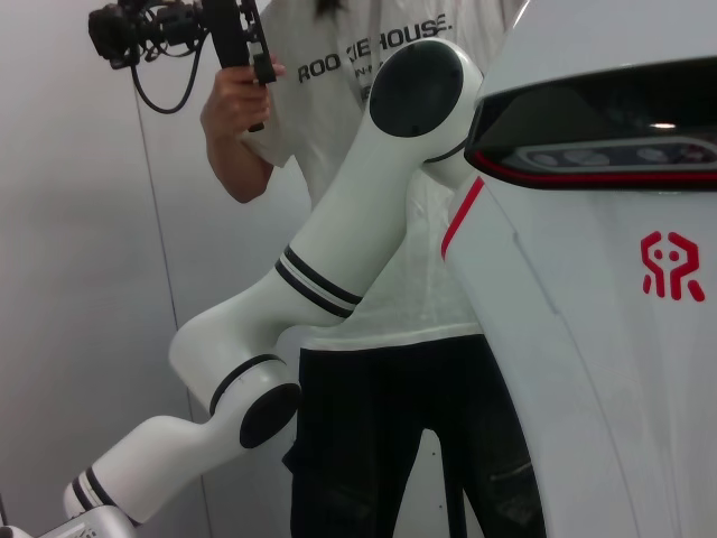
The distance from the camera to the spot at pixel [624, 277] comes out to 293 mm.
Relative to the camera, the spot at pixel [627, 110] sits at a depth of 229 mm.
In the real scene, the spot at pixel [569, 166] and the spot at pixel [624, 277] are separated by 57 mm, point to point.
